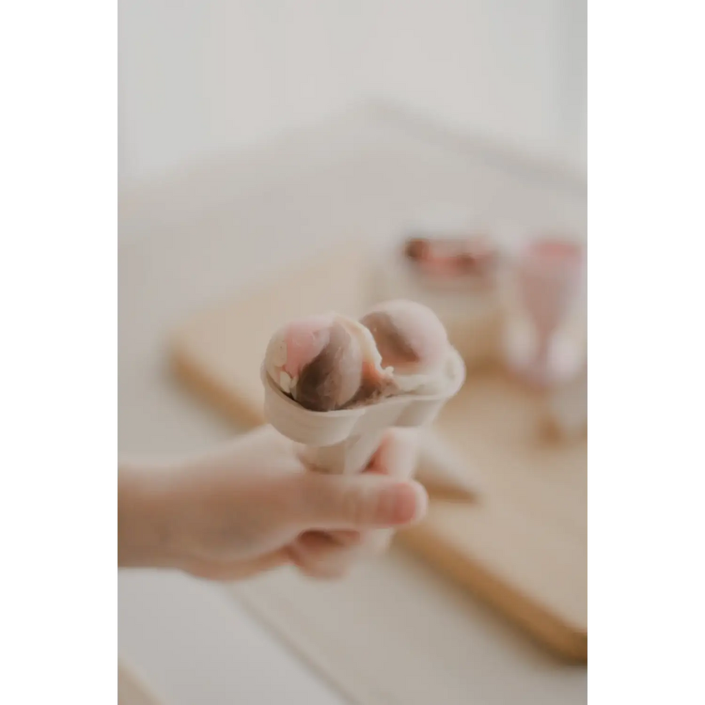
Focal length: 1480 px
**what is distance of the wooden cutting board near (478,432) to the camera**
102.1 centimetres

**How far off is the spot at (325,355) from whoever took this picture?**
58.1 centimetres

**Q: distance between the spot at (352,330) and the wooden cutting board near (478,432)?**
44.6 centimetres

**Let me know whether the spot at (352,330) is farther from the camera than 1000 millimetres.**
no

